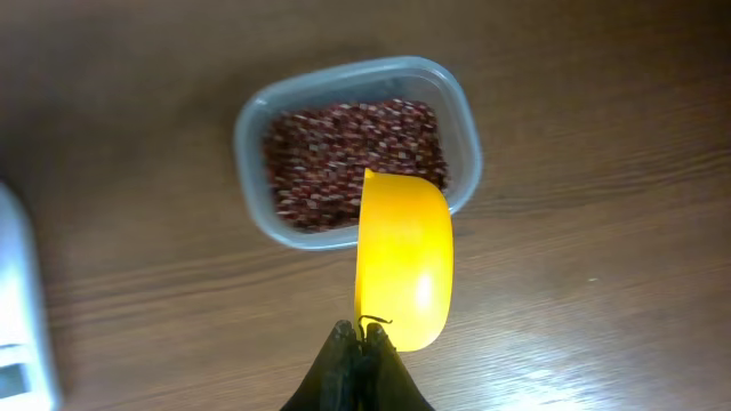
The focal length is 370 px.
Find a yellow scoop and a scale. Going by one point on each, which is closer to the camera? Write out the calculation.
Yellow scoop: at (404, 232), depth ≈ 9.7 cm
Scale: at (29, 386), depth ≈ 27.9 cm
Compare the depths: 9.7 < 27.9
Closer: yellow scoop
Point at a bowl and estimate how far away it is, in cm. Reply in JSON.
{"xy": [404, 78], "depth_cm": 27.1}
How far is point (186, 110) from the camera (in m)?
0.326
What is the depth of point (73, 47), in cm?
33.1
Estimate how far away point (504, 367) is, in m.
0.307
